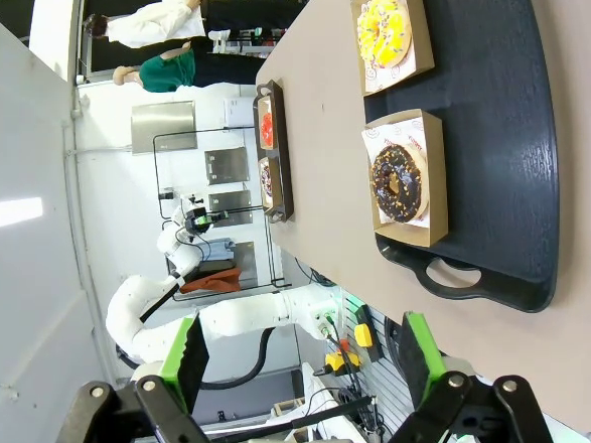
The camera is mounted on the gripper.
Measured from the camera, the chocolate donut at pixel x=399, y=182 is 397 mm away.
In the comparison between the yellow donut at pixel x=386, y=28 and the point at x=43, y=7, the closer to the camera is the yellow donut at pixel x=386, y=28.
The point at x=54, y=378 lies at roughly 2555 mm from the camera.
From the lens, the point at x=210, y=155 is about 4219 mm away.
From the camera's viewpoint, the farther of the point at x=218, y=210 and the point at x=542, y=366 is the point at x=218, y=210.
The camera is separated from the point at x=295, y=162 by 875 mm.
